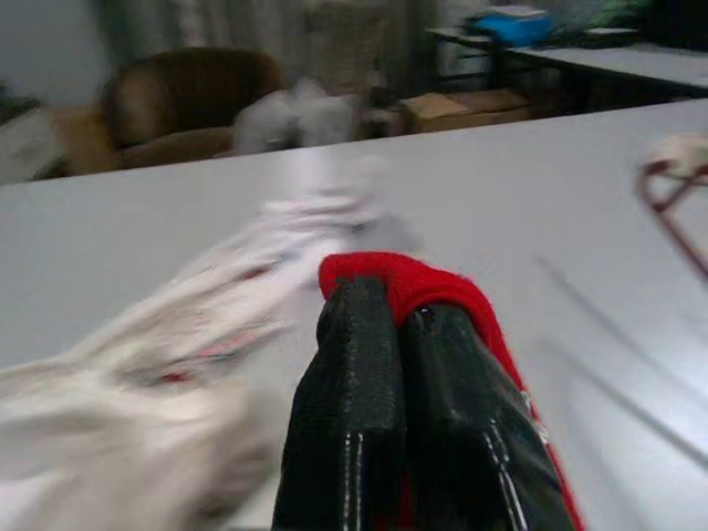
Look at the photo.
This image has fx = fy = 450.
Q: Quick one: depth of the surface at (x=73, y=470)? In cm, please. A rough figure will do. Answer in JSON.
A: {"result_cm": 19}
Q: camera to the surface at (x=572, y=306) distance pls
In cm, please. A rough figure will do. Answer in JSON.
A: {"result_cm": 34}
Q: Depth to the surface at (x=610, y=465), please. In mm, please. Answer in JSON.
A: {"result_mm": 233}
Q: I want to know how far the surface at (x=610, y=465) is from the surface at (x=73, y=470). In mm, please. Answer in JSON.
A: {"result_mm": 253}
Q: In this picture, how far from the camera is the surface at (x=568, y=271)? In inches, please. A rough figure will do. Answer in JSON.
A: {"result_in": 15}
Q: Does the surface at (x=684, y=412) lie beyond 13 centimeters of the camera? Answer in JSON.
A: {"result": true}
